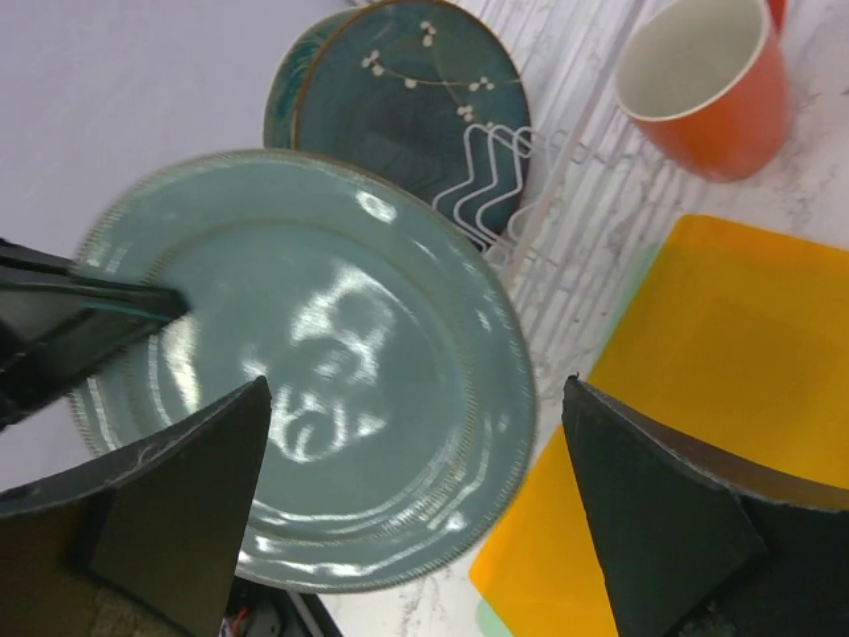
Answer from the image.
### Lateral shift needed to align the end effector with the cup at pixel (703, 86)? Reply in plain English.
Probably 18.4 cm to the right.

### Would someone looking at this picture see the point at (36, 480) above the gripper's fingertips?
No.

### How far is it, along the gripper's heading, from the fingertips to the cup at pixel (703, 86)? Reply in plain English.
About 24.4 cm along the axis.

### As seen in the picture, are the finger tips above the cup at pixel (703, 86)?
No.

